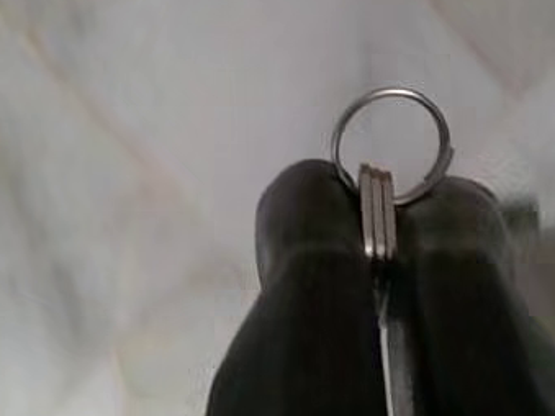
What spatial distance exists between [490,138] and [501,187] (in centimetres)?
4.7

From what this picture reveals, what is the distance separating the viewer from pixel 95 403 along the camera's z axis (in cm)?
65.1

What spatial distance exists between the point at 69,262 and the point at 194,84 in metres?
0.205

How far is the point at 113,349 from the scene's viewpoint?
2.119 feet

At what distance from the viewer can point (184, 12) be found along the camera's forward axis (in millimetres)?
618

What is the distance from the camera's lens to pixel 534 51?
0.594 m

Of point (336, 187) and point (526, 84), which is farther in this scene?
point (526, 84)

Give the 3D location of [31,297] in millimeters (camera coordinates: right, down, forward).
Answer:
(-232, 84, 651)

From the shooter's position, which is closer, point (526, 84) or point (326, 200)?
point (326, 200)

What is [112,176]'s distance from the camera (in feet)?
2.082

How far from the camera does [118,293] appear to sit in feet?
2.107

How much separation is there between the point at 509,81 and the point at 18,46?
457mm

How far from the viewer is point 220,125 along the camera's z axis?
622 mm

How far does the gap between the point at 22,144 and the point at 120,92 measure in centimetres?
10.5

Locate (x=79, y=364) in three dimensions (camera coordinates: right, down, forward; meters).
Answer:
(-0.187, 0.147, 0.650)

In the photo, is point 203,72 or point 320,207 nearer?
point 320,207

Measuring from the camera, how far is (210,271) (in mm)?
632

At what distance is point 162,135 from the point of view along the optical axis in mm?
628

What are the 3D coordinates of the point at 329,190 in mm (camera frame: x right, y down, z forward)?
(7, -2, 91)

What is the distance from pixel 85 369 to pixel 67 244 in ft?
0.391

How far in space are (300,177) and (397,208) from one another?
1.8 centimetres
